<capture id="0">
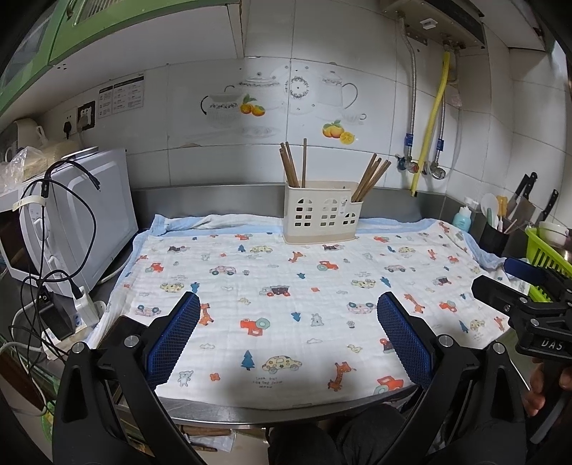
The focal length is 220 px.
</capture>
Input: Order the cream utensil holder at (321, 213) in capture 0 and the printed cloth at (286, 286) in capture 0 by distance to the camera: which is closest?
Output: printed cloth
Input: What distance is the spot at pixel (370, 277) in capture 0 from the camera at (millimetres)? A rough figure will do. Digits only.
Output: 429
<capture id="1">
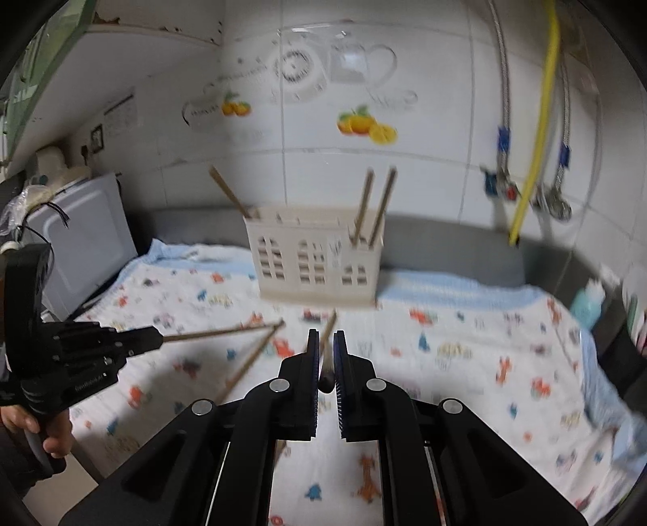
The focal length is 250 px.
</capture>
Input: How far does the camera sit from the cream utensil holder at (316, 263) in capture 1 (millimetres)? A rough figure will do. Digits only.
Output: 348
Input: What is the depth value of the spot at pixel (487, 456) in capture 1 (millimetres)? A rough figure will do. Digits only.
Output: 44
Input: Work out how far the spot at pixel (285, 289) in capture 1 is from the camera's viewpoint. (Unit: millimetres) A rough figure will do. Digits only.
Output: 386
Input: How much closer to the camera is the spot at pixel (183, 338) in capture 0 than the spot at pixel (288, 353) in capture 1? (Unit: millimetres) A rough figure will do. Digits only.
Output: 231
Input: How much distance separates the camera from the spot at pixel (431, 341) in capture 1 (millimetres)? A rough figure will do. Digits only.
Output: 323
